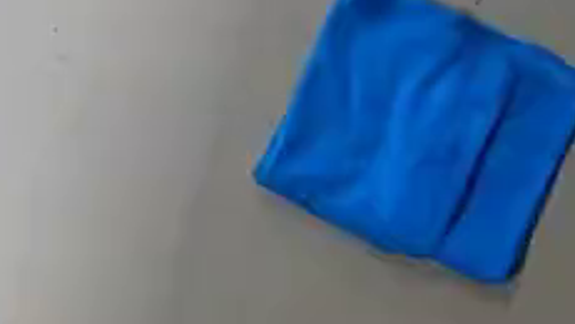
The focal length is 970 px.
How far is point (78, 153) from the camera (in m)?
0.614
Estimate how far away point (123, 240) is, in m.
0.618
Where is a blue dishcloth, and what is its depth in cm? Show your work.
Location: (426, 133)
Edge pixels: (317, 43), (560, 158)
Size in the image = √((560 − 317)² + (158 − 43)²) = 269 px
Physical size ≈ 16.8 cm
Distance = focal length × physical size / size in the image = 970 × 16.8 / 269 = 60.6 cm
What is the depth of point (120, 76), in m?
0.609
